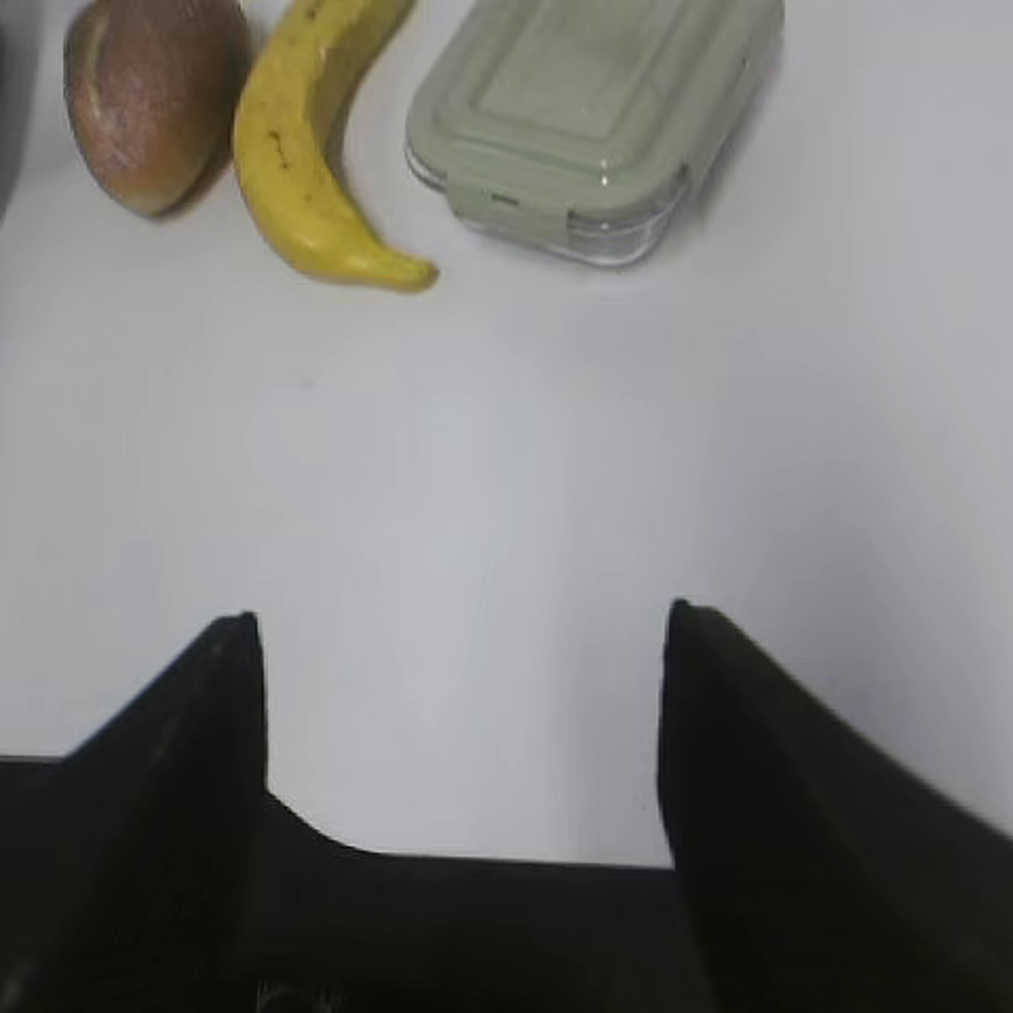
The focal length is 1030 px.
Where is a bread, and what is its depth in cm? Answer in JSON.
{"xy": [157, 68], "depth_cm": 40.7}
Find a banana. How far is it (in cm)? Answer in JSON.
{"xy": [326, 43], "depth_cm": 42.8}
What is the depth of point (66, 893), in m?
0.068
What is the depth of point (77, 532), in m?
0.390
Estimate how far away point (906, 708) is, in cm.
31.5
